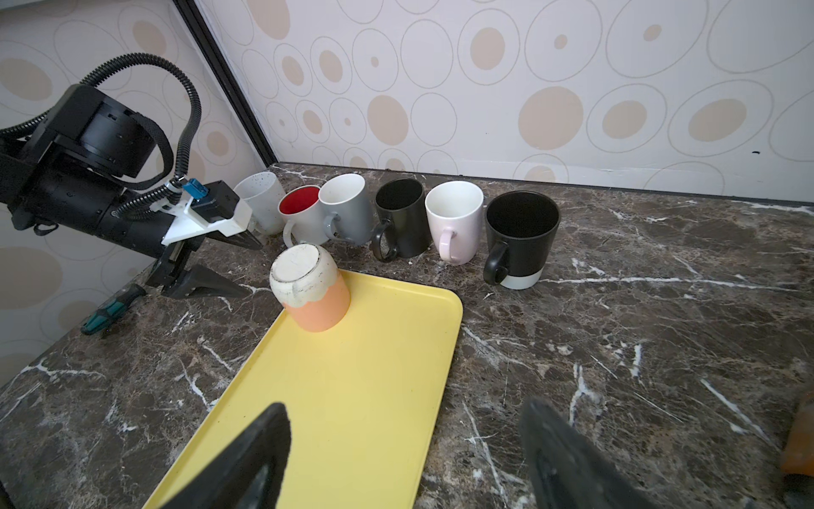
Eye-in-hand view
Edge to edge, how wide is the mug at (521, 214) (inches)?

Around 2.9 in across.

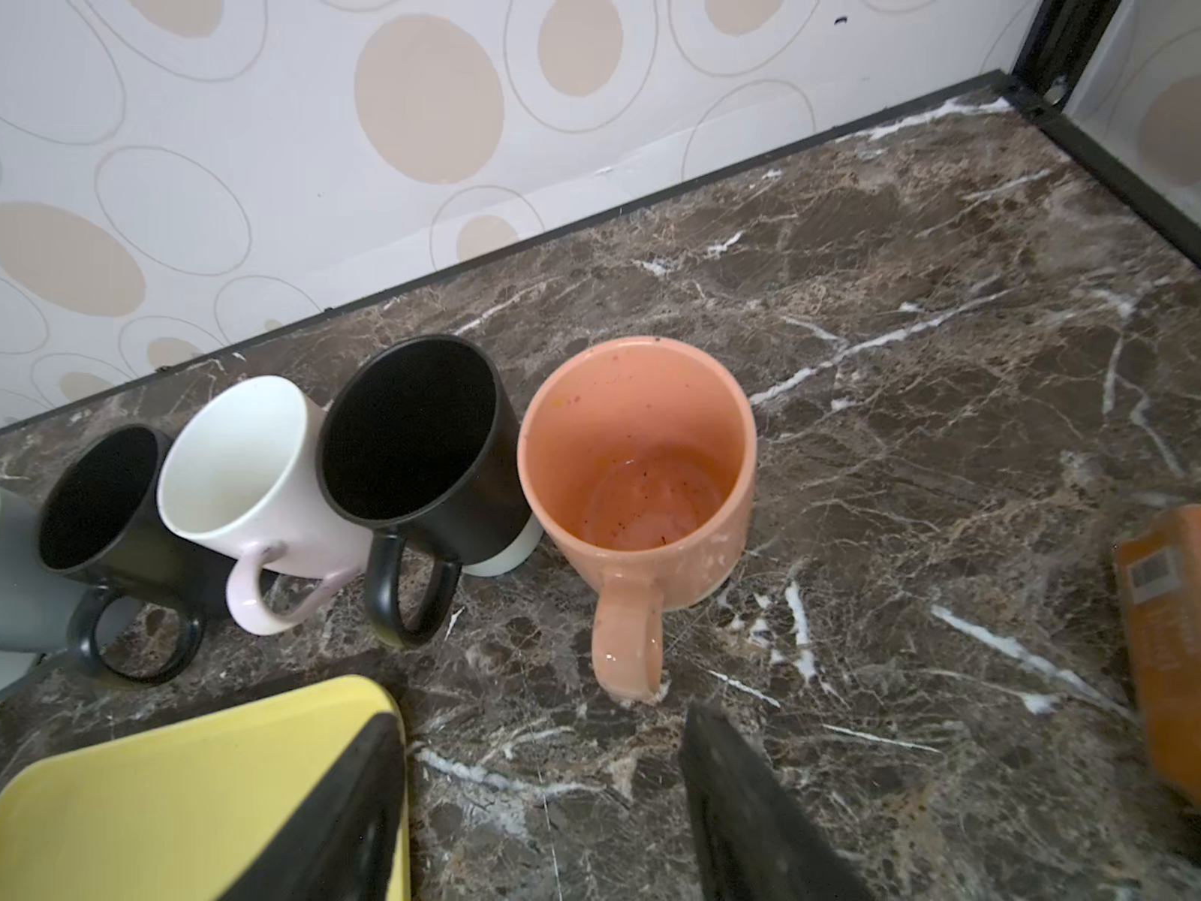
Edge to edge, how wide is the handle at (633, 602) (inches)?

Around 0.9 in across.

